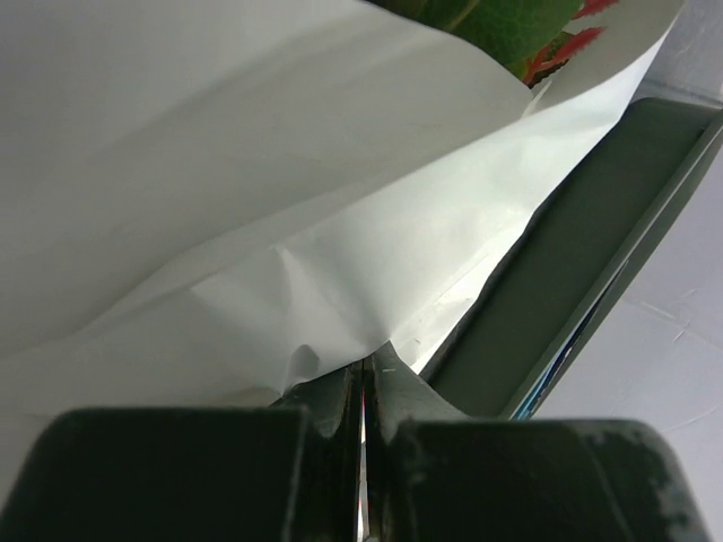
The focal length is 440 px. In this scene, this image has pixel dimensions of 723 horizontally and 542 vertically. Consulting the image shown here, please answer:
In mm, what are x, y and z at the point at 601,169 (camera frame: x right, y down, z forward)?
(160, -70, 300)

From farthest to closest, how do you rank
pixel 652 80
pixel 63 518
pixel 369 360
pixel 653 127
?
pixel 652 80, pixel 653 127, pixel 369 360, pixel 63 518

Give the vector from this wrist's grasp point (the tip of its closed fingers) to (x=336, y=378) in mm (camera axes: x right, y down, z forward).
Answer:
(-5, 4, -56)

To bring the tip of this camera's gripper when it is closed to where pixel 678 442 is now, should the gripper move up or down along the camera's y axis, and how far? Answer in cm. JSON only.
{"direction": "down", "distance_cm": 28.9}

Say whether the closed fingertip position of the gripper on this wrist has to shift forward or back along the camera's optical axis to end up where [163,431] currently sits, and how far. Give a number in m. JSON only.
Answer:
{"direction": "back", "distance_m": 0.117}

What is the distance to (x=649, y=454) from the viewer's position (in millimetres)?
31

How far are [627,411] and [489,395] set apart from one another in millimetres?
697

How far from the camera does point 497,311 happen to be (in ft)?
1.04

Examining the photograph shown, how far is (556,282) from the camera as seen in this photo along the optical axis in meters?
0.30

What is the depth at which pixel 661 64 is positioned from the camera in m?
0.33

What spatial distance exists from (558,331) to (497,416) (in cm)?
7.0

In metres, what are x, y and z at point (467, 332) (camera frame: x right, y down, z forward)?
(0.074, 0.044, 0.330)

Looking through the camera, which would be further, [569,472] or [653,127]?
[653,127]

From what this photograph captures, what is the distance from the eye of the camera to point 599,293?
277 mm

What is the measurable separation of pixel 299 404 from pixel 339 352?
0.096 feet

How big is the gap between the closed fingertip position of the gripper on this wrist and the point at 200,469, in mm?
119

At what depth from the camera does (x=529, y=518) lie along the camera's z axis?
0.094 feet

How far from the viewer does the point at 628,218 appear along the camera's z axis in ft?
0.91

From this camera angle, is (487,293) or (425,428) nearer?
(425,428)

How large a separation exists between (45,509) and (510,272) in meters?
0.32

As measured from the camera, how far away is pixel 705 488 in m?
0.77

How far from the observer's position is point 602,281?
0.28 meters

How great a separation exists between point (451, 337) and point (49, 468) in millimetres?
306

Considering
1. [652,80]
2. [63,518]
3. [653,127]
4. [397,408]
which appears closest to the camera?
[63,518]

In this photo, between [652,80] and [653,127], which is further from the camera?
[652,80]

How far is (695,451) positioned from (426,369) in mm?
750

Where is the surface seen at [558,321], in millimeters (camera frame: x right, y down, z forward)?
(124, 31, 287)
